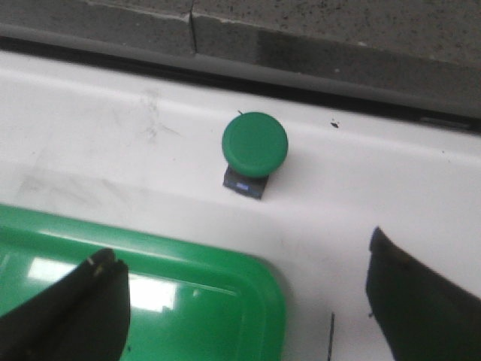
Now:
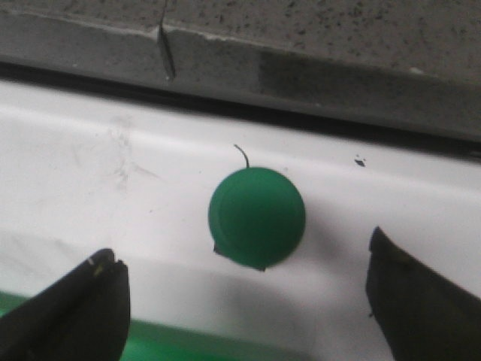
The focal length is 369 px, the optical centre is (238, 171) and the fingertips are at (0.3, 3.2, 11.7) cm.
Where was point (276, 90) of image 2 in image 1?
[268, 61]
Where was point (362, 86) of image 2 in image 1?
[328, 56]
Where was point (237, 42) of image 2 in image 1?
[242, 24]
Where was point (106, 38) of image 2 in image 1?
[152, 22]
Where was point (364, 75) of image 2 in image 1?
[328, 48]
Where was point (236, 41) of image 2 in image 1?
[241, 23]
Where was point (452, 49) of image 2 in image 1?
[386, 29]
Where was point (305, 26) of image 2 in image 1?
[288, 14]
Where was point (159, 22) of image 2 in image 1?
[190, 10]
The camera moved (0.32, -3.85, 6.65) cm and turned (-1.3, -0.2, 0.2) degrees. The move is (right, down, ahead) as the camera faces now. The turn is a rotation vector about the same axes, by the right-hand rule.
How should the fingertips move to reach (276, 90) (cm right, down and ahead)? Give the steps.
Same point in image 1: (268, 61)
Lens distortion: small
With the camera's turn undone = (268, 61) rotated by (1.3, 0.2, -0.2) degrees = (269, 52)
Disparity in y = 52 − 90 = -38 px
Pixels from centre = 52 − 171 = -119 px
Depth = (focal length × move down − pixels from centre × move ahead) ÷ disparity = (369 × (-3.85) − (-119) × 6.65) ÷ (-38) = (-1420.65 − (-791.35)) ÷ (-38) = -629.3 ÷ (-38) = 16.6 cm
Right of the camera = (x − centre x) × depth ÷ focal length = (276 − 238) × 16.6 ÷ 369 = 1.7 cm
Down from the camera = (y − centre y) × depth ÷ focal length = (90 − 171) × 16.6 ÷ 369 = -3.6 cm
From the fingertips = (right, down, depth) − fingertips = (1.7, -3.6, 16.6) − (0.3, 3.2, 11.7) = (1.4, -6.8, 4.9) cm
Between the fingers? no
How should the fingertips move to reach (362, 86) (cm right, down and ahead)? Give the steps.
Same point in image 1: (328, 56)
Lens distortion: small
With the camera's turn undone = (328, 56) rotated by (1.3, 0.2, -0.2) degrees = (330, 46)
Disparity in y = 46 − 86 = -40 px
Pixels from centre = 46 − 171 = -125 px
Depth = (focal length × move down − pixels from centre × move ahead) ÷ disparity = (369 × (-3.85) − (-125) × 6.65) ÷ (-40) = (-1420.65 − (-831.25)) ÷ (-40) = -589.4 ÷ (-40) = 14.7 cm
Right of the camera = (x − centre x) × depth ÷ focal length = (362 − 238) × 14.7 ÷ 369 = 4.9 cm
Down from the camera = (y − centre y) × depth ÷ focal length = (86 − 171) × 14.7 ÷ 369 = -3.4 cm
From the fingertips = (right, down, depth) − fingertips = (4.9, -3.4, 14.7) − (0.3, 3.2, 11.7) = (4.6, -6.6, 3.0) cm
Between the fingers? no
